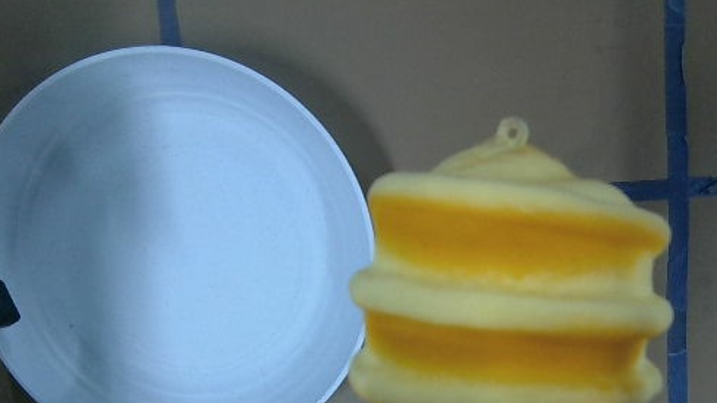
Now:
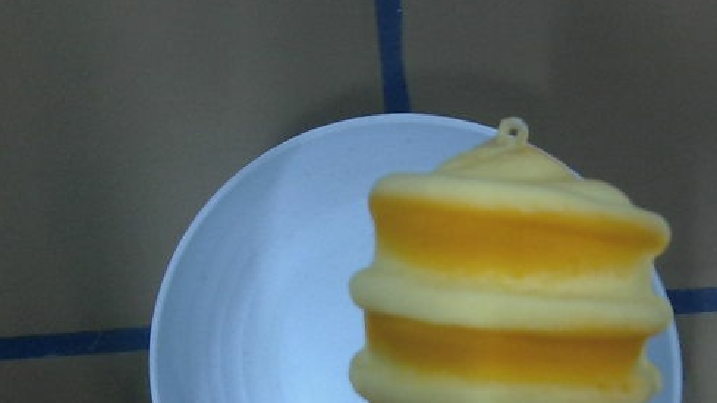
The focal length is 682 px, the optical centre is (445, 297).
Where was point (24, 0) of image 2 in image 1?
out of view
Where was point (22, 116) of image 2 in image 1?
out of view
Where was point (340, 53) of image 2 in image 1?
[125, 3]
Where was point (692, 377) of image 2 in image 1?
hidden
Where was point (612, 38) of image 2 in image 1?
out of view
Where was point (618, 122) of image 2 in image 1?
[341, 62]
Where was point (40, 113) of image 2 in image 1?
out of view
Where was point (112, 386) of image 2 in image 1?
out of view
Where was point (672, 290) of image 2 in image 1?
hidden
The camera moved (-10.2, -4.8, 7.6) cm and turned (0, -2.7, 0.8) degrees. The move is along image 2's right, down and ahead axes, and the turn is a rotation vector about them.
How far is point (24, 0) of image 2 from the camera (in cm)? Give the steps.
Same point in image 1: out of view, so can't triangulate
Estimated depth ≈ 26.8 cm
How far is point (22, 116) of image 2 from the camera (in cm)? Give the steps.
Same point in image 1: out of view, so can't triangulate
Estimated depth ≈ 27.7 cm
